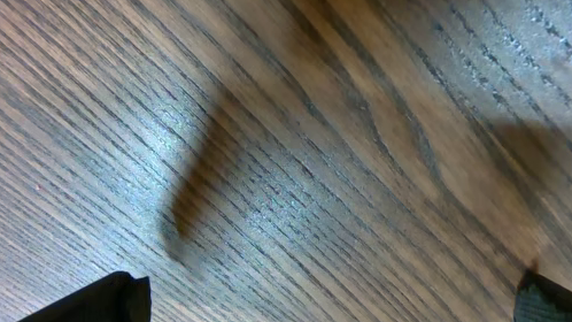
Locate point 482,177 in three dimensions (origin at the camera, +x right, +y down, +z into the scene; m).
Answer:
(0.045, 0.004, 0.081)

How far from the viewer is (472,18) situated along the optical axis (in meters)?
0.07

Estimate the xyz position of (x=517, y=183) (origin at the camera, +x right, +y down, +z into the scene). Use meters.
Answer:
(0.052, 0.005, 0.079)

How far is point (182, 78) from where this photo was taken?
0.08m

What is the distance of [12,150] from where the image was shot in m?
0.10

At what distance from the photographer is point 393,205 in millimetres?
88

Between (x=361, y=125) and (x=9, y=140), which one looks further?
(x=9, y=140)

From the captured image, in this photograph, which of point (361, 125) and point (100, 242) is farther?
point (100, 242)

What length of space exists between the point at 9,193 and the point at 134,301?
5.0 cm

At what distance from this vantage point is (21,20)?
8.5 cm

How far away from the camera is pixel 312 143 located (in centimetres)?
8.5

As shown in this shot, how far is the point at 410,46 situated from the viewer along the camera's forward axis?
0.234ft

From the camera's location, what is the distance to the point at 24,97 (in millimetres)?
94

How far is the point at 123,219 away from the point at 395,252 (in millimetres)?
74

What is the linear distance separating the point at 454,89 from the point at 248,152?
48mm

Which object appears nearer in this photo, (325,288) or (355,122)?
(355,122)

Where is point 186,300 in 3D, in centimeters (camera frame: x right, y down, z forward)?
(-3.0, 4.3, 11.7)

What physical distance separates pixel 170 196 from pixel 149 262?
0.03 metres

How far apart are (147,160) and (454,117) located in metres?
0.07

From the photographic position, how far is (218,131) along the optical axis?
88 millimetres

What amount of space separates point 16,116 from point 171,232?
4.7 centimetres
